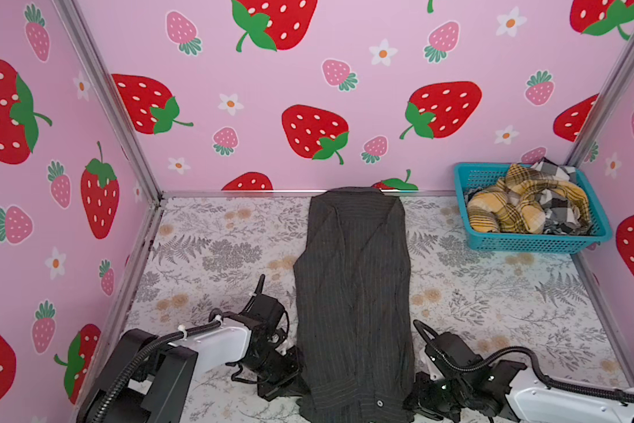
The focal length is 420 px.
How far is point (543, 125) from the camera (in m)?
1.101
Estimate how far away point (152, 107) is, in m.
1.045
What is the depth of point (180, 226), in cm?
115.6
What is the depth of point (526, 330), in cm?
96.2
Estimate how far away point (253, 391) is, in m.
0.873
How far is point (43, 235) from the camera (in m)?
0.762
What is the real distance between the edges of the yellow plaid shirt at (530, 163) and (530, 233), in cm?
22.5
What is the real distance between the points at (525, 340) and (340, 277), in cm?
44.5
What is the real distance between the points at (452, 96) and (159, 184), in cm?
85.6
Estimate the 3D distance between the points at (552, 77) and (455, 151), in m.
0.286
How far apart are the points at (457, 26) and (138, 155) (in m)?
0.858
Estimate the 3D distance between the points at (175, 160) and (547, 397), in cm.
104.6
